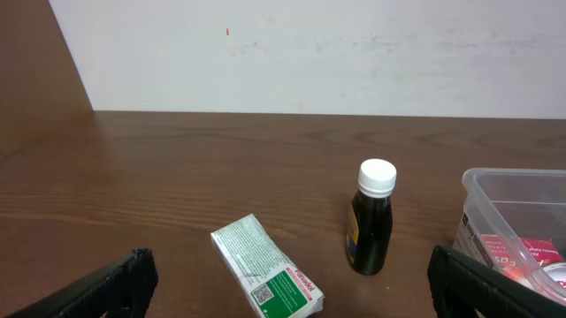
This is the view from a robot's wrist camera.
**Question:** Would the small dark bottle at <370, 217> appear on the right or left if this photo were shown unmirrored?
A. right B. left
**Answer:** A

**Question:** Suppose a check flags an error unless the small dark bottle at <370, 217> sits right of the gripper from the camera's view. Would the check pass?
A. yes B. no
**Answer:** A

